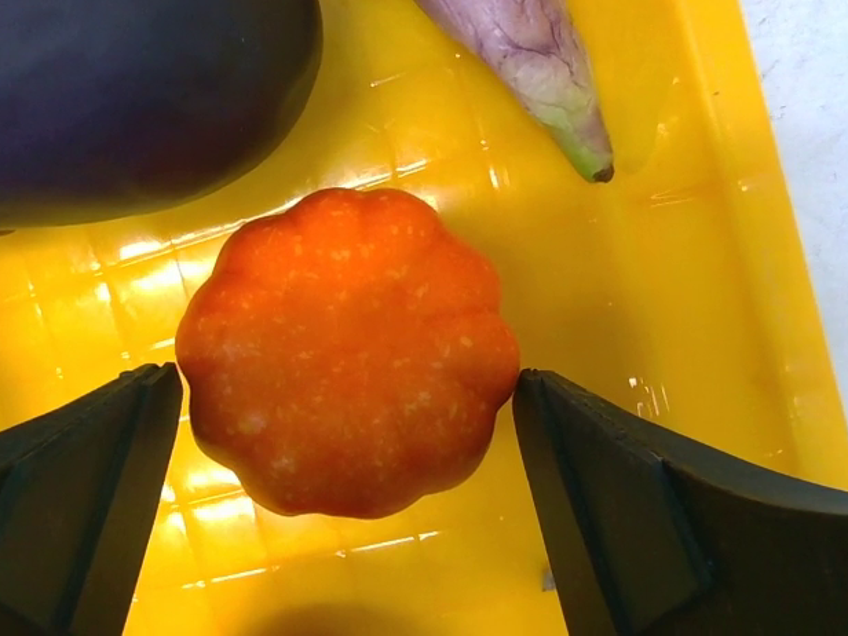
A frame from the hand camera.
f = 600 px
How wide is the orange pumpkin at x=347, y=353 where the fingers would close on it, in cm? 7.3 centimetres
The orange pumpkin at x=347, y=353 and the dark eggplant at x=3, y=102: which one is nearer to the camera? the dark eggplant
